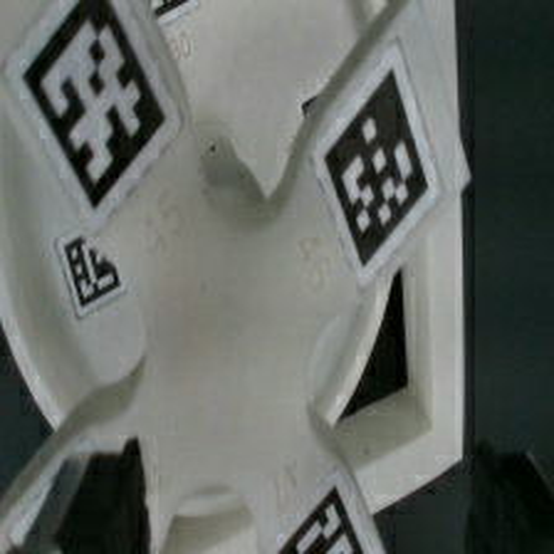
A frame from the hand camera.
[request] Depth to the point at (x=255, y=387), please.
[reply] Approx. 3.9 in
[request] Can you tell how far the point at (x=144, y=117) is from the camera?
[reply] Approx. 3.3 in
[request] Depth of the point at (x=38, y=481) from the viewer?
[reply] Approx. 3.7 in
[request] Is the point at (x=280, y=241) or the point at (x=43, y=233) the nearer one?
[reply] The point at (x=280, y=241)
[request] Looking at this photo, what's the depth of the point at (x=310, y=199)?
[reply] Approx. 3.7 in
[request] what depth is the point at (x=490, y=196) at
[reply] Approx. 9.5 in
